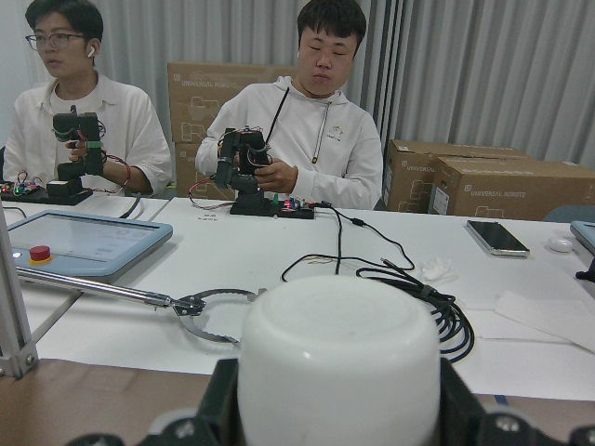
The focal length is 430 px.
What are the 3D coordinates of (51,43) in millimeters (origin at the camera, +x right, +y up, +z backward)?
(-716, 506, -1220)

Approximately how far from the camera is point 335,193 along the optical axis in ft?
4.204

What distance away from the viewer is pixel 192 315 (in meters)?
0.611

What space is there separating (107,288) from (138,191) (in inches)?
30.38

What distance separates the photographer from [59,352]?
21.30 inches

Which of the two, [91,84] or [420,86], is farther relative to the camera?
[420,86]

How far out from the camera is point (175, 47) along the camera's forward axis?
9.555ft

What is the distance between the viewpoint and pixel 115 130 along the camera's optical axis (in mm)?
1346

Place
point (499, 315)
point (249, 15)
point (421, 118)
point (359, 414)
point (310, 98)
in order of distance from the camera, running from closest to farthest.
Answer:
point (359, 414), point (499, 315), point (310, 98), point (249, 15), point (421, 118)

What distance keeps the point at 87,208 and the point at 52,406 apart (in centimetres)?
67.7

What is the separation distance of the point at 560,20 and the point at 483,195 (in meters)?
1.420

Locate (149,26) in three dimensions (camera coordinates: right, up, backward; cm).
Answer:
(-102.2, 129.4, -286.1)

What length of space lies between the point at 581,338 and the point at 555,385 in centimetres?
13.1

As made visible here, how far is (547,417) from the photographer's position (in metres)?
0.392

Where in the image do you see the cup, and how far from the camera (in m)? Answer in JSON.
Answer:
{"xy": [340, 366], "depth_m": 0.102}

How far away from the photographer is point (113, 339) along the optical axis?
0.570 m

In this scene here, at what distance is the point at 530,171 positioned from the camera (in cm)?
250.7

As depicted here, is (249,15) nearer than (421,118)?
Yes
